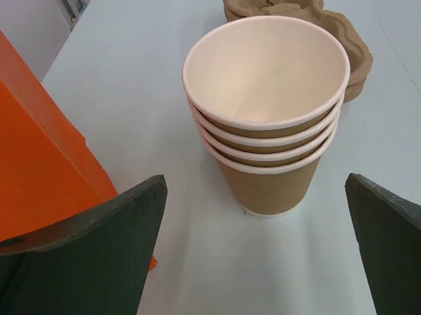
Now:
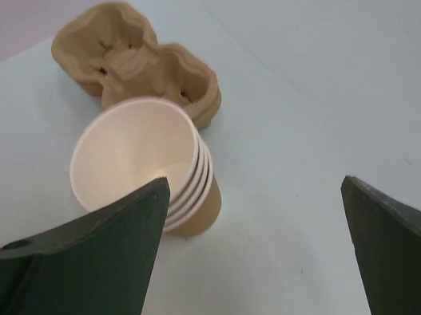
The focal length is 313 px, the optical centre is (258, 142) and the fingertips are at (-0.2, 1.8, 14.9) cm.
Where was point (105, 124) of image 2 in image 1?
[247, 27]
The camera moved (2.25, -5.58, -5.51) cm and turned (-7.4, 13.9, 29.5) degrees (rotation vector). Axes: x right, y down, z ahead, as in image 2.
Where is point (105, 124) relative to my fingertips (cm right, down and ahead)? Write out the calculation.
In image 1: (247, 27)
Lens distortion: small
Corrected for the turn = (247, 27) rotated by (7.4, -13.9, -29.5) degrees = (95, 15)
Shift in y = 15 - 124 = -109 px
Pixels from centre = 15 - 142 = -127 px
Depth = (focal length × move down - pixels from centre × move ahead) / shift = (313 × (-5.58) - (-127) × (-5.51)) / (-109) = (-1746.54 - 699.77) / (-109) = -2446.31 / (-109) = 22.4 cm
Right of the camera = (x - centre x) × depth / focal length = (105 - 258) × 22.4 / 313 = -10.9 cm
Down from the camera = (y - centre y) × depth / focal length = (124 - 142) × 22.4 / 313 = -1.3 cm
Offset = (right, down, depth) - fingertips = (-10.9, -1.3, 22.4) - (-0.2, 1.8, 14.9) = (-10.7, -3.1, 7.5) cm
Between the fingers? no
